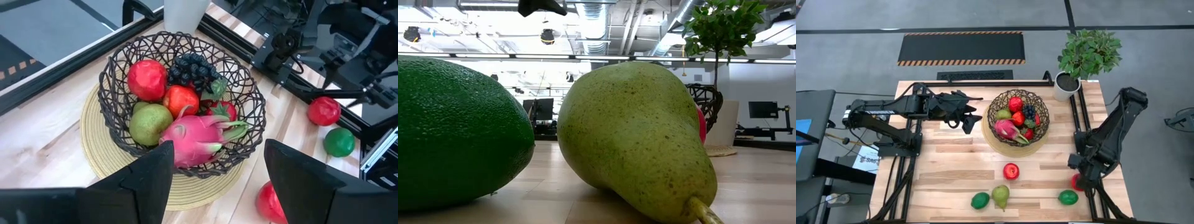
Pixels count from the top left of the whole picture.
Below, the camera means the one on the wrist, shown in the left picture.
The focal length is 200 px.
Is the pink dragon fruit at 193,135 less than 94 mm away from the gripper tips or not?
No.

